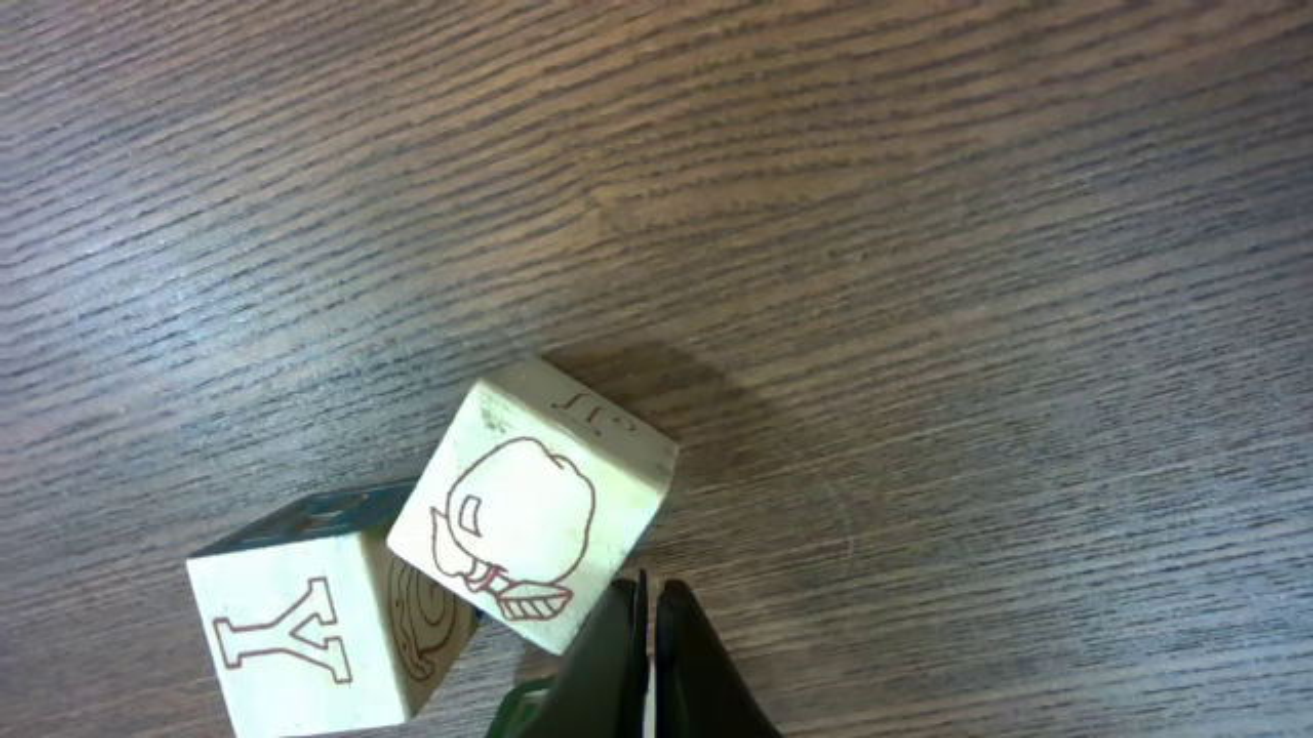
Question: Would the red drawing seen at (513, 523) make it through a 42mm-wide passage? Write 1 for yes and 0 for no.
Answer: 1

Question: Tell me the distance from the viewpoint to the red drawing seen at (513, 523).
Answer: Maybe 90mm.

